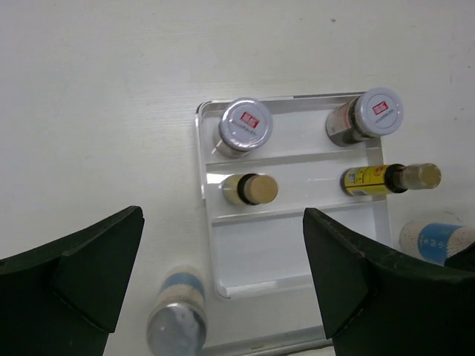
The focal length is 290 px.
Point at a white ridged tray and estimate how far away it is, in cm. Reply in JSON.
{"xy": [256, 241], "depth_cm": 43.2}
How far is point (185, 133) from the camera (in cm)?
43.1
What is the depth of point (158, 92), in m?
0.429
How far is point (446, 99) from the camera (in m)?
0.490
